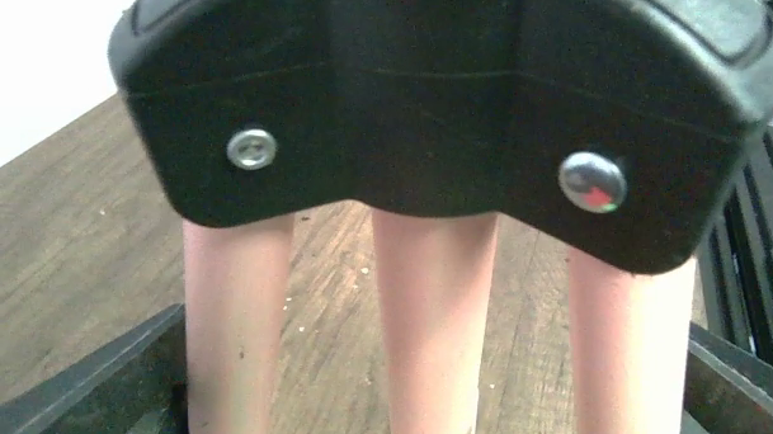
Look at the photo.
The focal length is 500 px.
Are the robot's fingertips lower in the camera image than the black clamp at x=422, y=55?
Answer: Yes.
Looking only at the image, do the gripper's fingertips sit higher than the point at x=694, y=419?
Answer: Yes.
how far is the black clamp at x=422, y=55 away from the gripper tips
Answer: 6.1 cm away.
